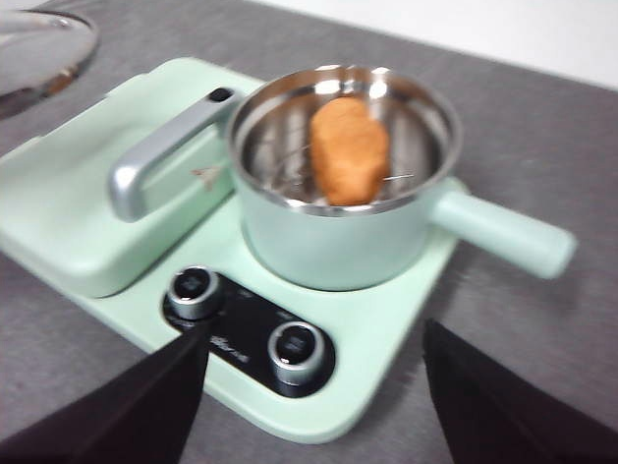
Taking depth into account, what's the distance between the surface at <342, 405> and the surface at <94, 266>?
7.4 inches
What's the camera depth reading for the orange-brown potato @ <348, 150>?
11.5 inches
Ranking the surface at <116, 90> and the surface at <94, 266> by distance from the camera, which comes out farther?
the surface at <116, 90>
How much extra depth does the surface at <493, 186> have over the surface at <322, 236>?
7.3 inches
